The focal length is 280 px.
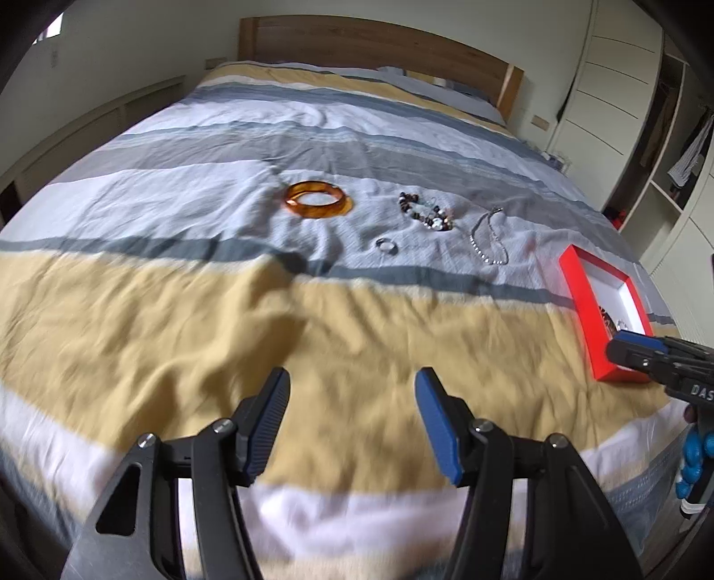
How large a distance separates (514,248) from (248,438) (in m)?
0.388

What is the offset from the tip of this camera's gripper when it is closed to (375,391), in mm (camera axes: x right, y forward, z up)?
(15, 43, -25)

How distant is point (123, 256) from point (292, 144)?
0.344 m

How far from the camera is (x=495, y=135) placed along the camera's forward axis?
0.934 m

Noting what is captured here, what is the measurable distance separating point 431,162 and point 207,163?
40.2 cm

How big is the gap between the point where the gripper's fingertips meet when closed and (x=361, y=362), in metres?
0.058

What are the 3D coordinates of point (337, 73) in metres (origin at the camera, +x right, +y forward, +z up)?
(-0.080, 1.039, 1.154)

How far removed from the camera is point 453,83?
1.218m

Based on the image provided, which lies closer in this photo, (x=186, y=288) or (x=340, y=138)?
(x=186, y=288)

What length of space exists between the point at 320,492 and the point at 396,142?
605 millimetres

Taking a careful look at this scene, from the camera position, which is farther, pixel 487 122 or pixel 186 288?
pixel 487 122

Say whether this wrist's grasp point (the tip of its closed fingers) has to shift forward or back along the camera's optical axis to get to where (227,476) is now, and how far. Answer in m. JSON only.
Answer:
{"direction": "back", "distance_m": 0.077}

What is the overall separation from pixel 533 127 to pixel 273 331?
2330 mm

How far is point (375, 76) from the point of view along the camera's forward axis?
1.078m

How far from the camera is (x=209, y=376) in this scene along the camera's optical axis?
15.2 cm

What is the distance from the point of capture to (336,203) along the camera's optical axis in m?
0.304

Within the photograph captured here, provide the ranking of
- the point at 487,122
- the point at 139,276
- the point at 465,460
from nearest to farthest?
the point at 465,460 < the point at 139,276 < the point at 487,122

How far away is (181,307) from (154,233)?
113mm

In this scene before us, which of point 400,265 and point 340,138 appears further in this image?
point 340,138

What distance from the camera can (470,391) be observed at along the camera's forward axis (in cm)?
17.8

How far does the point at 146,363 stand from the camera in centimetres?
15.3

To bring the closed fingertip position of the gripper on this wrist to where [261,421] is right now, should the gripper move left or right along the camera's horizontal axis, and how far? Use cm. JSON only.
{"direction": "left", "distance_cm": 2.9}

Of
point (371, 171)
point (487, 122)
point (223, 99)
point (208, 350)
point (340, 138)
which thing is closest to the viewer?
point (208, 350)

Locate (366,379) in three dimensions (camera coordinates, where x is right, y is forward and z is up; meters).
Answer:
(0.009, 0.179, -0.053)

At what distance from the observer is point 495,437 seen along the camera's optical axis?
66 millimetres

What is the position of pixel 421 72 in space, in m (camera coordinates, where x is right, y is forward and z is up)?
(0.423, 1.218, 1.402)

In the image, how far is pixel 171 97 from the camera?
1165mm
